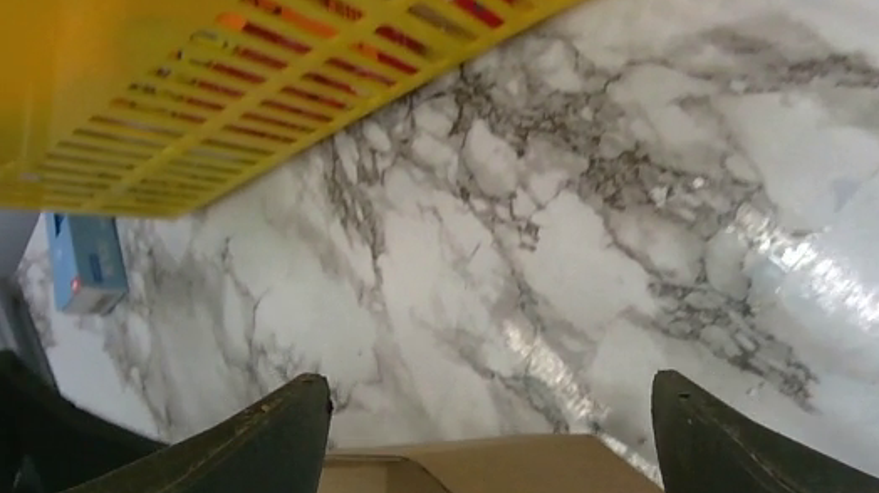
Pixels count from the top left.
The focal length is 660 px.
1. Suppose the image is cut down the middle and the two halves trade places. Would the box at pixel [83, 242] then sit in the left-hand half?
no
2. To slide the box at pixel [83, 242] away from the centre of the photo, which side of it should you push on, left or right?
right
